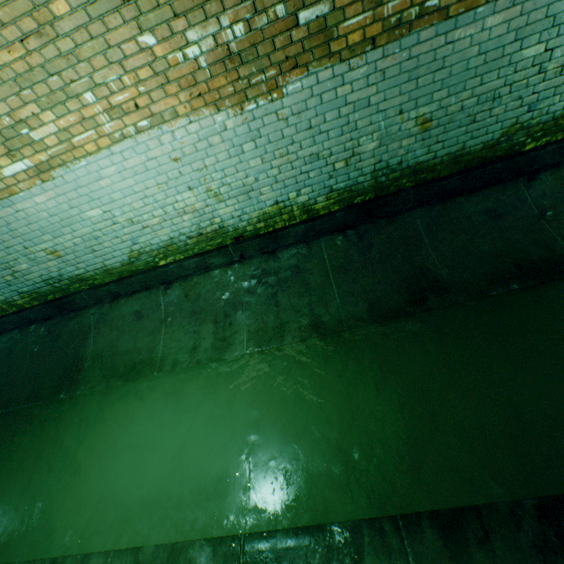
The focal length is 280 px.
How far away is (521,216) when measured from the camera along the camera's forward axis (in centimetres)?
335

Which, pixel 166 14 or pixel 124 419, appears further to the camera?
pixel 124 419

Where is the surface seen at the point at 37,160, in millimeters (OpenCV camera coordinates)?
(-2627, -1302, 3029)

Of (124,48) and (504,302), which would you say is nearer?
(124,48)

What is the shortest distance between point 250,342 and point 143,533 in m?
2.05

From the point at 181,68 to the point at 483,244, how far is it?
3.70 metres

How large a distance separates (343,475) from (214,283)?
2.79m

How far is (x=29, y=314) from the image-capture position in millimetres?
4652

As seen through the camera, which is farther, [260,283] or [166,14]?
[260,283]

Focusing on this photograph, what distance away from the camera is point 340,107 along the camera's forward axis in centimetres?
290

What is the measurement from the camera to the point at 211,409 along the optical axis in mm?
3254

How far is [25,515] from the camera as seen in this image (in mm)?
3119

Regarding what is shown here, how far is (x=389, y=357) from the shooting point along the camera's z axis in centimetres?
301

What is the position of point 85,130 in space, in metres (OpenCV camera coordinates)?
(-1.99, -1.53, 2.86)

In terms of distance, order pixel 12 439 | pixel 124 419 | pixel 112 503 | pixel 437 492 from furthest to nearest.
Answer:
1. pixel 12 439
2. pixel 124 419
3. pixel 112 503
4. pixel 437 492

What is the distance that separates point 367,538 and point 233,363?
6.96 feet

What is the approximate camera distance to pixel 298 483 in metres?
2.53

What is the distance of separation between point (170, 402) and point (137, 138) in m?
3.04

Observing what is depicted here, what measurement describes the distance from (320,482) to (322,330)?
1465 mm

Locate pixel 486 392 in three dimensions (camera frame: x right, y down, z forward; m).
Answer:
(1.84, 0.99, 2.53)

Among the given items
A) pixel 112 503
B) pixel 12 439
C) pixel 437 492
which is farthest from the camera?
pixel 12 439

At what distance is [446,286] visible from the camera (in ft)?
10.5

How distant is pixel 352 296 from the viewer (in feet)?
11.4
